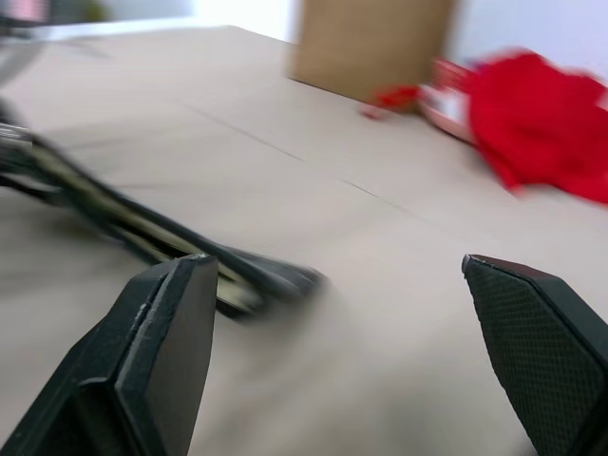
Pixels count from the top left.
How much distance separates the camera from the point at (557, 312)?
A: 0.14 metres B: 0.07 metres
B
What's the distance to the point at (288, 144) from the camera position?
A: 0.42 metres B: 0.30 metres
A
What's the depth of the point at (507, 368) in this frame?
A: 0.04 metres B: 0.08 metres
B
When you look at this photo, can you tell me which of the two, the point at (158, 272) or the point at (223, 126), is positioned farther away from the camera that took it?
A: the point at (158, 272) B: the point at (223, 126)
B
